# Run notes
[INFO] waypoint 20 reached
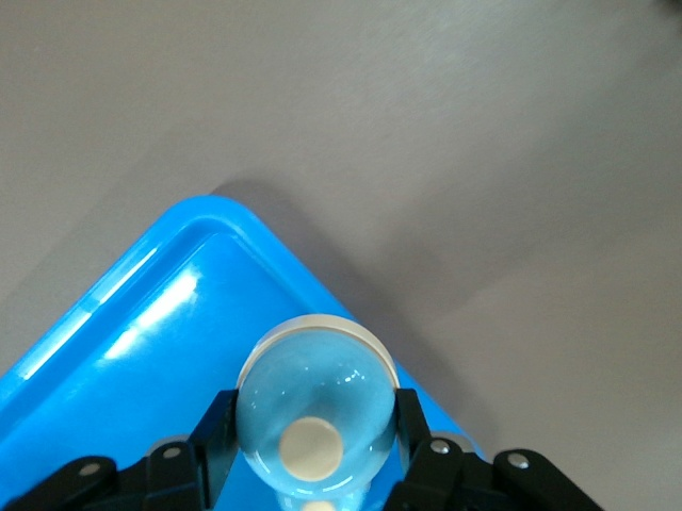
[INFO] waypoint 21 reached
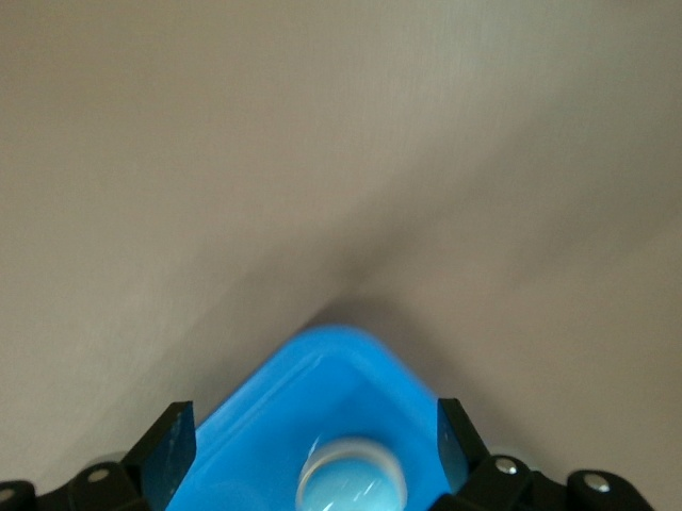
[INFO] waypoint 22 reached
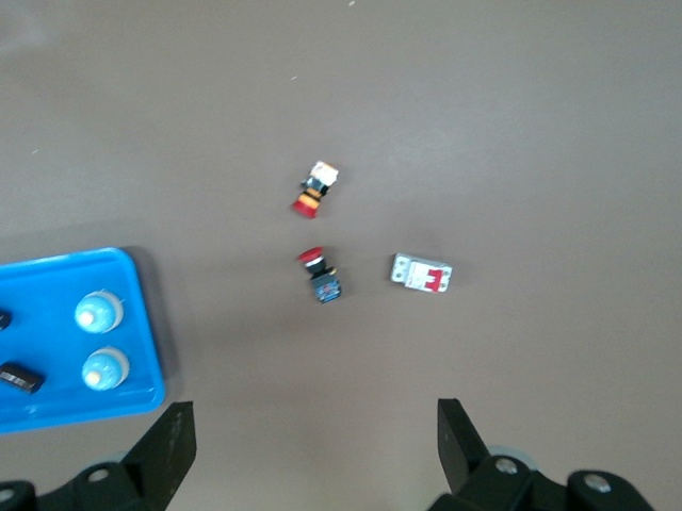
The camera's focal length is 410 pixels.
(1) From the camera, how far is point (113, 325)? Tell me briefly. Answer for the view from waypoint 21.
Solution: 24.2 centimetres, roughly.
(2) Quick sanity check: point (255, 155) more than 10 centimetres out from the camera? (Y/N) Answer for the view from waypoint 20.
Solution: Y
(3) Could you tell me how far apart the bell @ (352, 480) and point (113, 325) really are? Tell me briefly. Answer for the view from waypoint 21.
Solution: Estimated: 16.4 centimetres.
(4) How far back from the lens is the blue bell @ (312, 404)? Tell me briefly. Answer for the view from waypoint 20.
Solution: 12.7 centimetres or so.
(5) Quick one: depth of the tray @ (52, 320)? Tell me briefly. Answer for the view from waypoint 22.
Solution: 65.1 centimetres or so.
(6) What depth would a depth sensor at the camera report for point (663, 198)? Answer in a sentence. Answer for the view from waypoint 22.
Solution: I'd estimate 59.0 centimetres.
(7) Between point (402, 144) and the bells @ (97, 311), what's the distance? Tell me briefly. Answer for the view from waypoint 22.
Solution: Estimated: 50.5 centimetres.
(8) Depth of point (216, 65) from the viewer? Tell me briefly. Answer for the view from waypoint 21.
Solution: Close to 21.8 centimetres.
